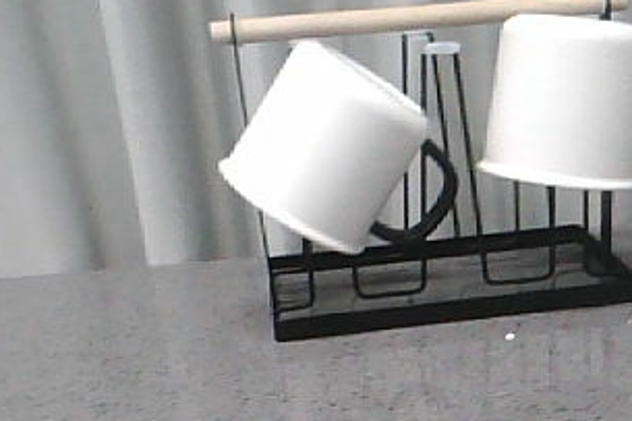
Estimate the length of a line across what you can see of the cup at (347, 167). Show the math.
Real size ≈ 8.9 cm
Opposite edges: (304, 235), (396, 90)
Size in the image = √((396 − 304)² + (235 − 90)²) = 172 px
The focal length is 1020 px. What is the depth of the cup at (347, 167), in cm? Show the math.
Distance from the camera = focal length × real size ÷ size in the image = 1020 × 8.9 ÷ 172 = 52.8 cm
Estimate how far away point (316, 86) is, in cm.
52.0
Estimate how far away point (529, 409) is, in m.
0.500
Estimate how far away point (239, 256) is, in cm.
76.3
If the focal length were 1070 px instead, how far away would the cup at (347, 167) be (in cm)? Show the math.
Distance from the camera = focal length × real size ÷ size in the image = 1070 × 8.9 ÷ 172 = 55.4 cm
